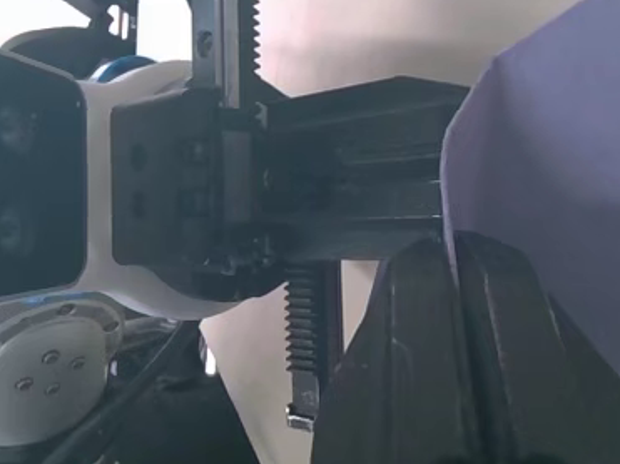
What's the depth of the point at [261, 256] in this frame?
(a) 0.045 metres
(b) 0.081 metres
(c) 0.025 metres
(d) 0.146 metres
Answer: (d) 0.146 metres
How far apart, point to point, are the point at [261, 256] and the point at [20, 383]?
(a) 0.136 metres
(b) 0.093 metres
(c) 0.201 metres
(d) 0.295 metres
Answer: (a) 0.136 metres
Which of the two, the point at [20, 383] or the point at [294, 244], is further from the camera?
(a) the point at [20, 383]
(b) the point at [294, 244]
Answer: (a) the point at [20, 383]
Quick check: how far is the point at [325, 42] from the point at [169, 256]?
(a) 0.070 metres
(b) 0.112 metres
Answer: (b) 0.112 metres
Could you work out the distance between the point at [112, 316] and the point at [340, 30]?
(a) 0.029 metres
(b) 0.132 metres
(c) 0.282 metres
(d) 0.062 metres
Answer: (b) 0.132 metres
